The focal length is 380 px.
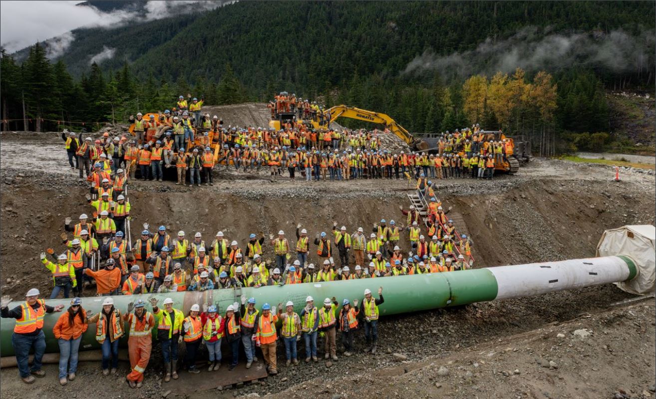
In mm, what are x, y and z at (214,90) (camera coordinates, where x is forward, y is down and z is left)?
(54406, -15554, 16161)

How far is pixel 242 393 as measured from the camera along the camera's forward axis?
784 centimetres

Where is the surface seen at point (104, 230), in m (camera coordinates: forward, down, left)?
(10.38, 0.84, 6.10)

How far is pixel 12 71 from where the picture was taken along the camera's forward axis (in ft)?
110

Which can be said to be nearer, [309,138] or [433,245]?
[433,245]

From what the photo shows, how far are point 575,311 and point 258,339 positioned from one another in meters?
10.8

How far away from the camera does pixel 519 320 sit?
11.9 metres

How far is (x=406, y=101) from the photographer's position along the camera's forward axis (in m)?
62.5

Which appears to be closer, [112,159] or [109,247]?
[109,247]

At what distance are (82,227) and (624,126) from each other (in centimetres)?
6988

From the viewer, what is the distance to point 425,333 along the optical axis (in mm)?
10438

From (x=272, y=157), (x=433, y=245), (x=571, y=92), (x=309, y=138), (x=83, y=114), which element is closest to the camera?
(x=433, y=245)

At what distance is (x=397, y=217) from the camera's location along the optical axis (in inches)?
650

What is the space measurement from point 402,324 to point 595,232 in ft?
45.0

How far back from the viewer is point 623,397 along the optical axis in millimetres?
7578

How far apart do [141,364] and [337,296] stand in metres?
4.44

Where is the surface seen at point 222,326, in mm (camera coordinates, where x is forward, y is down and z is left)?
(8172, 2733, 2256)

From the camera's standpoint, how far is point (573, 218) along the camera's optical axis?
19.0 meters

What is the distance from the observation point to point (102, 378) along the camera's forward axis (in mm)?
7668

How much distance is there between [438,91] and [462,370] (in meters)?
64.0

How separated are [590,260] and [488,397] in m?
8.07

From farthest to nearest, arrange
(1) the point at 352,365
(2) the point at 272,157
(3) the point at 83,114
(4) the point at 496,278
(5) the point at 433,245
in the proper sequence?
1. (3) the point at 83,114
2. (2) the point at 272,157
3. (5) the point at 433,245
4. (4) the point at 496,278
5. (1) the point at 352,365

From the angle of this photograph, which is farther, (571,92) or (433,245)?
(571,92)
